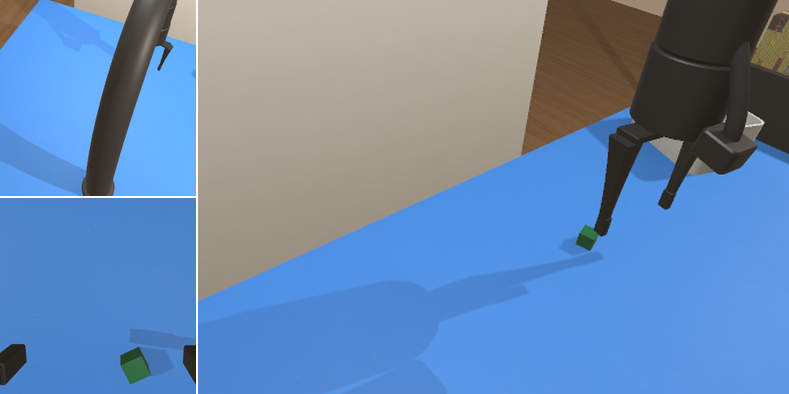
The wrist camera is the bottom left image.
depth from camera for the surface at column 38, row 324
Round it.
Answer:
0.18 metres
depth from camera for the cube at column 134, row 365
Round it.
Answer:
0.15 metres
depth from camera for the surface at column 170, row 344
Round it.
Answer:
0.17 metres
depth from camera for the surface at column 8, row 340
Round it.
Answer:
0.18 metres
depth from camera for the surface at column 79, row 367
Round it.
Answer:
0.18 metres
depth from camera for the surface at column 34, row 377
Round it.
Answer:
0.19 metres
